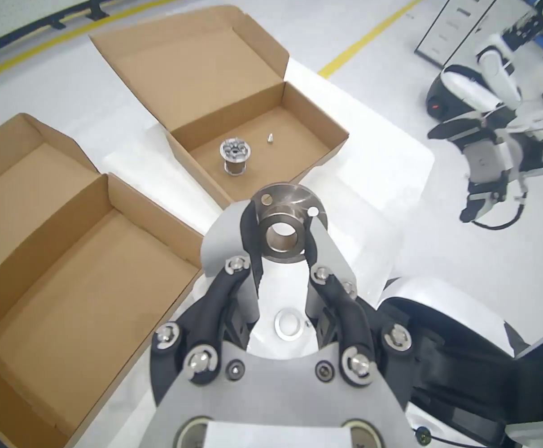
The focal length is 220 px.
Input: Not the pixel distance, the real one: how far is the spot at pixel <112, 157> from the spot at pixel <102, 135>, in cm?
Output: 83.3 cm.
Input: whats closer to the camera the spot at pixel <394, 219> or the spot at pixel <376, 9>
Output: The spot at pixel <394, 219>.
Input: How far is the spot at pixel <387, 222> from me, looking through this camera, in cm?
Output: 37.7 cm.
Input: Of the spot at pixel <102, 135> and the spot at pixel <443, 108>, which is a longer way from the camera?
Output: The spot at pixel <443, 108>.
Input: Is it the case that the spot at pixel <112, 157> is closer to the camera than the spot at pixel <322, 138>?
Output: Yes.
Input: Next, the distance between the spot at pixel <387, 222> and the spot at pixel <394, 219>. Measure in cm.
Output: 13.6 cm.
